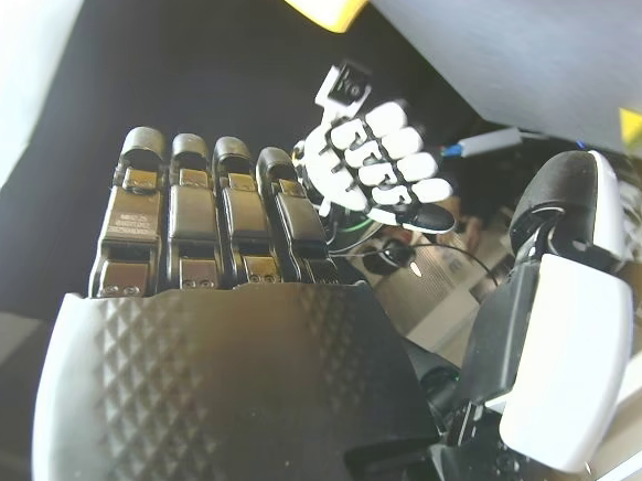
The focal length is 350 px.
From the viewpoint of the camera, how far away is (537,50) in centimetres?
37.5

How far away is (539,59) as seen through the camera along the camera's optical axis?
38.9 centimetres

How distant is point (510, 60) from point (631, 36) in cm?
20.2

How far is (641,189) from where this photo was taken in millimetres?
871

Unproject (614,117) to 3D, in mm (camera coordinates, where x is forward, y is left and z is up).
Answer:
(367, -313, 132)

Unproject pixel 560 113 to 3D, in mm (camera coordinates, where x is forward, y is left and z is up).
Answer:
(461, -315, 168)

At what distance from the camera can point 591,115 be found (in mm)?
401

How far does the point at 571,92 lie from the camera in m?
0.39

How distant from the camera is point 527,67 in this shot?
0.43m

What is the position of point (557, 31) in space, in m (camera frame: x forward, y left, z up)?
(0.323, -0.218, 0.193)

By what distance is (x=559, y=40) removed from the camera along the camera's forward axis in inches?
13.06

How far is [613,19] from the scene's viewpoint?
25.8cm

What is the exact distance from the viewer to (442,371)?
0.56 meters
